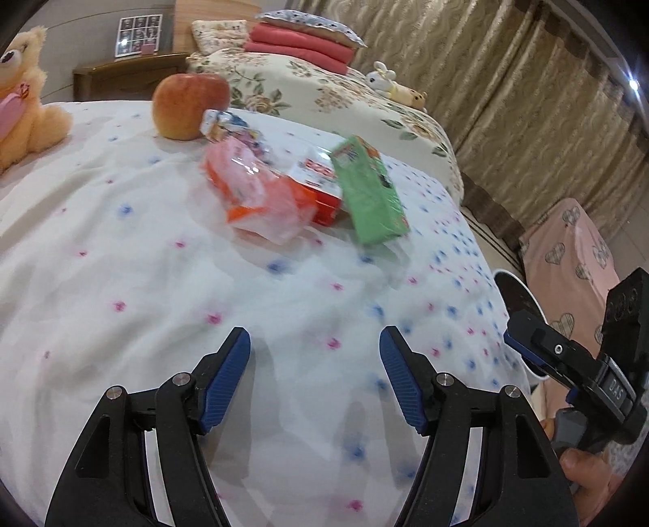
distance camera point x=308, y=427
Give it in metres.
Roughly 0.105 metres.
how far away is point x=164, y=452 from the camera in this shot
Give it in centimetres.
The depth is 4.2 centimetres.
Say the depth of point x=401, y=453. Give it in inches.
It's 4.1 inches away.
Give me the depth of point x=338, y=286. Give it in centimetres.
That's 16.7 centimetres.
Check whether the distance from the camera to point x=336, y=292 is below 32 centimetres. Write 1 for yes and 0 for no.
1
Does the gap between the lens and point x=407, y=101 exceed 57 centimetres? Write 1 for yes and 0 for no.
1
